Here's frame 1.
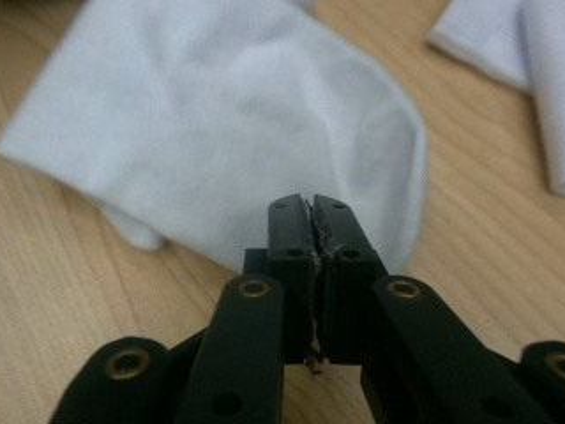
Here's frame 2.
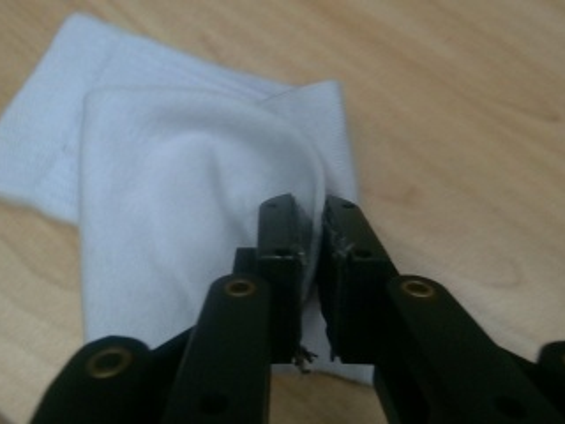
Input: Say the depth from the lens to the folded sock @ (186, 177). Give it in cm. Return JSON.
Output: {"answer_cm": 10.2}
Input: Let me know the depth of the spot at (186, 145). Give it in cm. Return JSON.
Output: {"answer_cm": 10.5}
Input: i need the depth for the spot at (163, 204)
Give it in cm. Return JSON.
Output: {"answer_cm": 9.9}
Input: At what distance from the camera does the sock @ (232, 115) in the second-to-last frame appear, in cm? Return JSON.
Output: {"answer_cm": 11.8}
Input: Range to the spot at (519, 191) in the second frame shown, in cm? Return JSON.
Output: {"answer_cm": 13.6}
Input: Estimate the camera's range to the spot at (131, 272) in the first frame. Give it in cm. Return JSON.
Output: {"answer_cm": 11.0}
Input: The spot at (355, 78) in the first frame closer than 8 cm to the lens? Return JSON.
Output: {"answer": false}
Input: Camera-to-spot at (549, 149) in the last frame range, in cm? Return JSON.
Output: {"answer_cm": 14.3}
